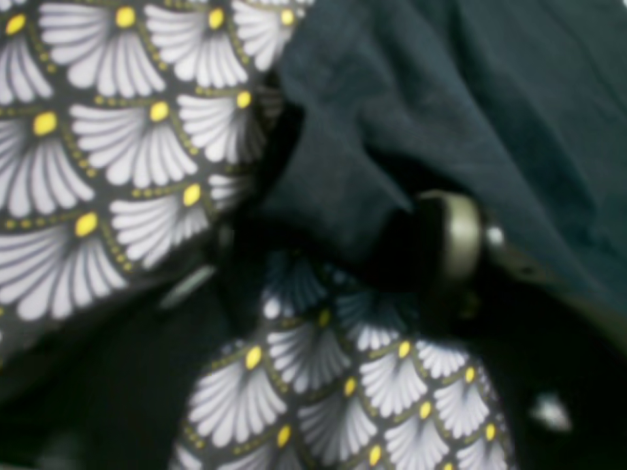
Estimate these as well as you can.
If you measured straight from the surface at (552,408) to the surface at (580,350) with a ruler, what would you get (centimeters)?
1.3 centimeters
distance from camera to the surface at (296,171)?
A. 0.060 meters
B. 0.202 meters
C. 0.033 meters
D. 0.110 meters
D
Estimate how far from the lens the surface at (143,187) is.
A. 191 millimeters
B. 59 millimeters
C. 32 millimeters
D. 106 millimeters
D
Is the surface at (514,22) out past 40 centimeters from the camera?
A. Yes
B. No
B
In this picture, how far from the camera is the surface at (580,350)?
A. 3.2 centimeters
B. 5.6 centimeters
B
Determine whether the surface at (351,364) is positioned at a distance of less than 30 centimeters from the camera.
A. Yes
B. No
A
